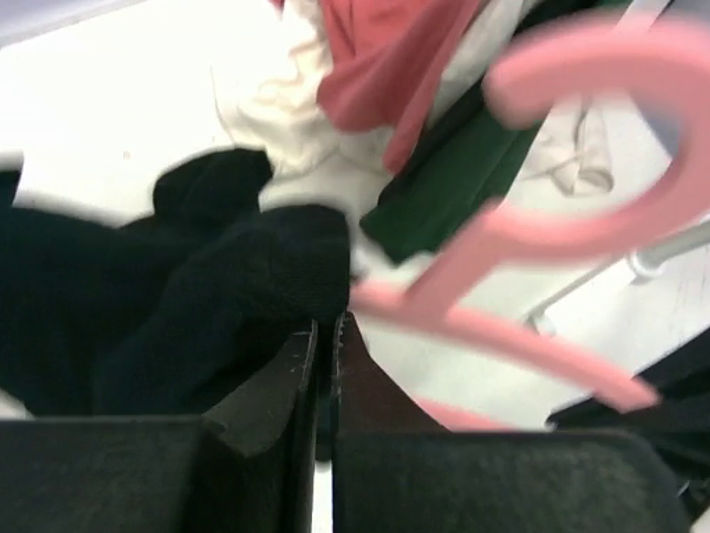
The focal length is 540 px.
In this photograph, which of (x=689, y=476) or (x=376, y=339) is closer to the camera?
(x=689, y=476)

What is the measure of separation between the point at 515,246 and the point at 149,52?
1.840 ft

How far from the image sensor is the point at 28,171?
0.528 m

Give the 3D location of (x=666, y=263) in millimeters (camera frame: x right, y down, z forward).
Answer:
(407, -5, 702)

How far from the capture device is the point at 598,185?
692 mm

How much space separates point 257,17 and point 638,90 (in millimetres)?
604

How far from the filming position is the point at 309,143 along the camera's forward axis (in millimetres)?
602

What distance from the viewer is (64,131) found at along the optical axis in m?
0.547

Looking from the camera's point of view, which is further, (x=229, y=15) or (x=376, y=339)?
(x=229, y=15)

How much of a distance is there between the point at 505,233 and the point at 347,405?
0.094 meters

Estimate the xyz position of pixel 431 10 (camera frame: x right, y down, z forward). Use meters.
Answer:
(0.057, -0.191, 0.398)

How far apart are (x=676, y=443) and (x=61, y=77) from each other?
2.041ft

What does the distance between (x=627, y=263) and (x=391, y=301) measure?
57.0 cm

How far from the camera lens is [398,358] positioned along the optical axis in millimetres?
578

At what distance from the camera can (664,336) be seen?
26.44 inches

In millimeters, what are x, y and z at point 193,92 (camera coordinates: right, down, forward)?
(-179, -193, 593)

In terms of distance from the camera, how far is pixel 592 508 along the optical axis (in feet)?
0.100

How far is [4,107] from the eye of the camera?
537mm

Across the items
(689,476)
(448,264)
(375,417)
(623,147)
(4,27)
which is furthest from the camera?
(623,147)

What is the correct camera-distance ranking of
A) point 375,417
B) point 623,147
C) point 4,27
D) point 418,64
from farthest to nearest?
point 623,147, point 4,27, point 418,64, point 375,417

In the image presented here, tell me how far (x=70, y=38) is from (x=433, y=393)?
546mm

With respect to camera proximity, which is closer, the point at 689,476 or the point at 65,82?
the point at 689,476

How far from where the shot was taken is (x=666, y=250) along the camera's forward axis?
62.7cm
